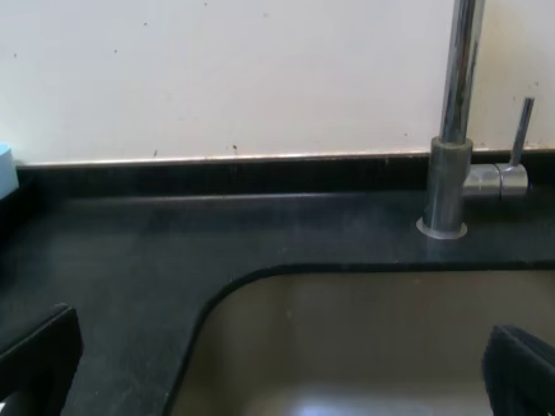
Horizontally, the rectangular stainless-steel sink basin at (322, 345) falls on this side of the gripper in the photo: right
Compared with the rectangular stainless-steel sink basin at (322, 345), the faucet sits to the right in the photo.
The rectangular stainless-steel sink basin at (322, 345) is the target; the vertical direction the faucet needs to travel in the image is down.
